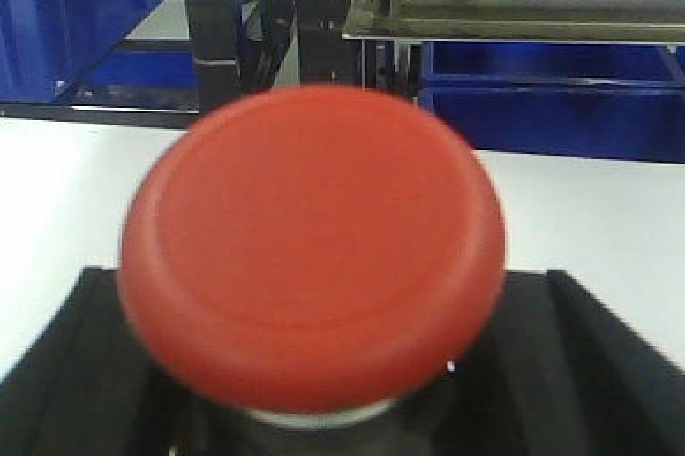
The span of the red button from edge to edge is 39 mm.
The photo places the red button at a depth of 89 mm.
